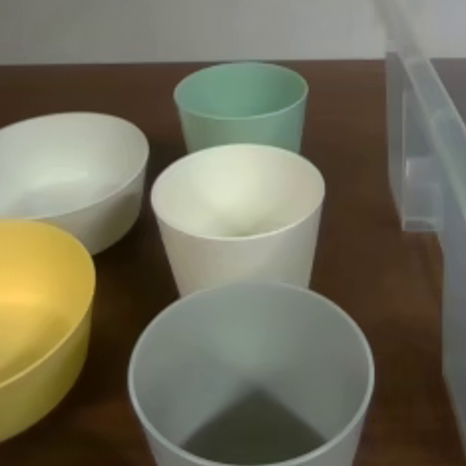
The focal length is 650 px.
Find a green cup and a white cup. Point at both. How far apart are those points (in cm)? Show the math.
Green cup: pixel (239, 100), depth ≈ 41.0 cm
White cup: pixel (235, 196), depth ≈ 33.1 cm
Difference across the image ≈ 5.4 cm
Depth difference = 41.0 - 33.1 = 7.9 cm
Straight-line distance = √(difference across the image² + depth difference²) = √(5.4² + 7.9²) = 9.6 cm
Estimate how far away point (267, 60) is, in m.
0.63
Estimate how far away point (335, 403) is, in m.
0.23
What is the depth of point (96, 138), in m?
0.44
